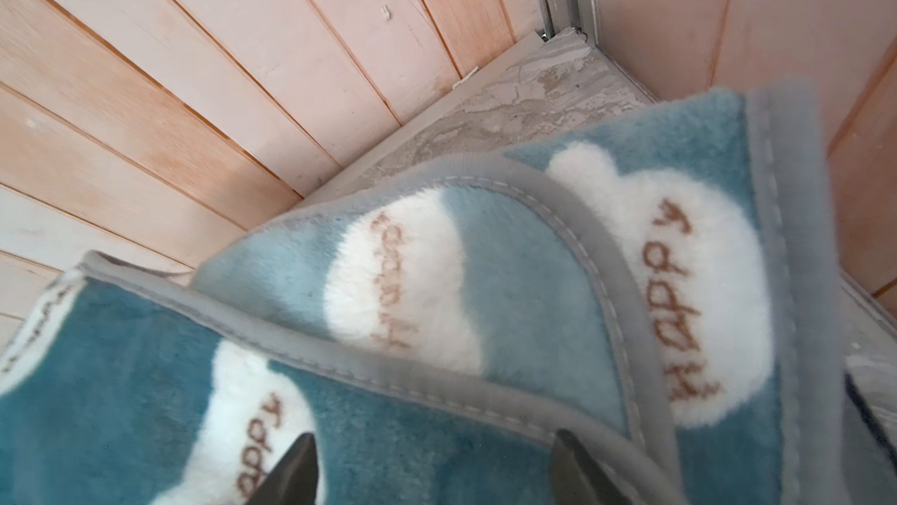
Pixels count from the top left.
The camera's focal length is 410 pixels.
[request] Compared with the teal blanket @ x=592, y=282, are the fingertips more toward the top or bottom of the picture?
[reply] bottom
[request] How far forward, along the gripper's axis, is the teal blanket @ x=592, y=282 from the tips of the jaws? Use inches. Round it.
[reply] 1 in
